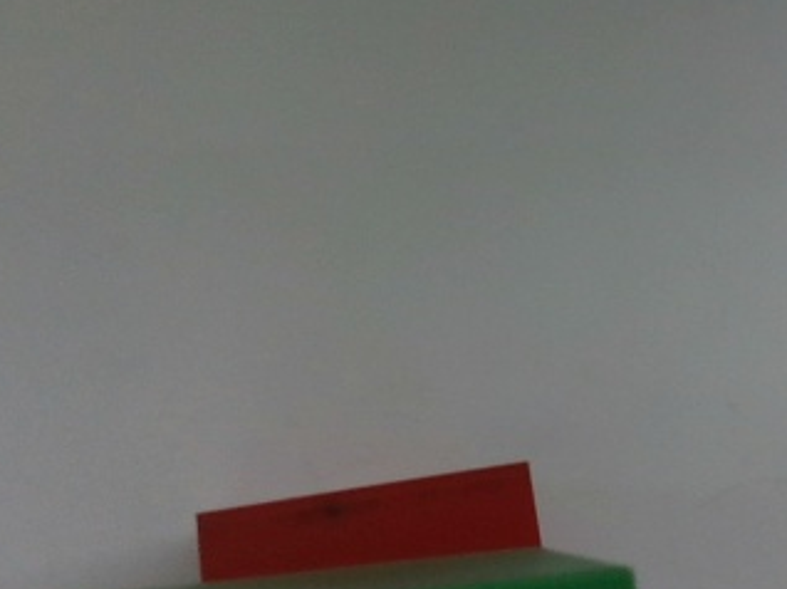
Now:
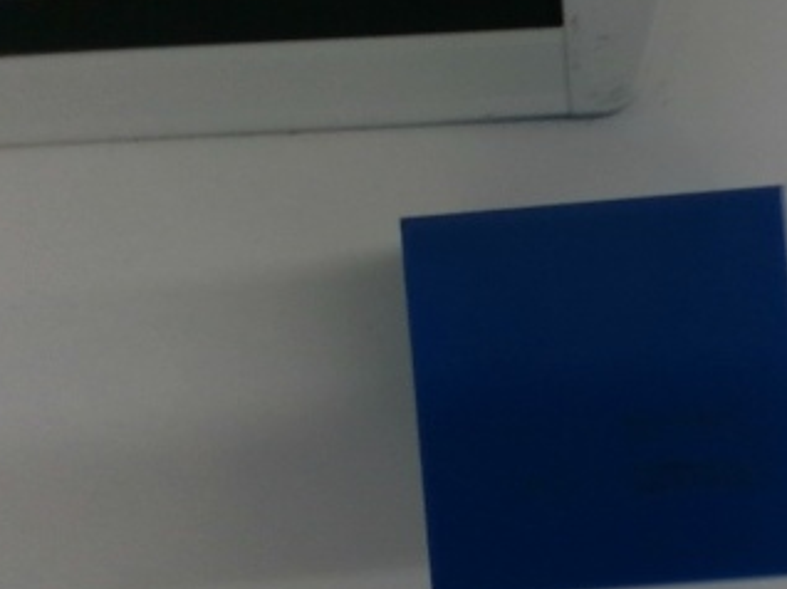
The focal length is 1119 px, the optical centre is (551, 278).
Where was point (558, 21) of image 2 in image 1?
out of view
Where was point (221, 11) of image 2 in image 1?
out of view
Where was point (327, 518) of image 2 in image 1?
out of view
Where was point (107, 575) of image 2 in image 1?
out of view
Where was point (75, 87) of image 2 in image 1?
out of view
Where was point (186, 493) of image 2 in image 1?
out of view
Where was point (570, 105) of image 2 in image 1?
out of view
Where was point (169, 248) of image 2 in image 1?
out of view
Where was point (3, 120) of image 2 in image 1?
out of view
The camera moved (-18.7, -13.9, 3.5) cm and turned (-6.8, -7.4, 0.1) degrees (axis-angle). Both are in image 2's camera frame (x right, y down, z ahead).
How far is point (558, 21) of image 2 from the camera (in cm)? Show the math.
Match in image 1: out of view, so can't triangulate
Depth ≈ 19.0 cm
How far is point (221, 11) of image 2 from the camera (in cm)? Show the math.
Match in image 1: out of view, so can't triangulate
Depth ≈ 19.3 cm
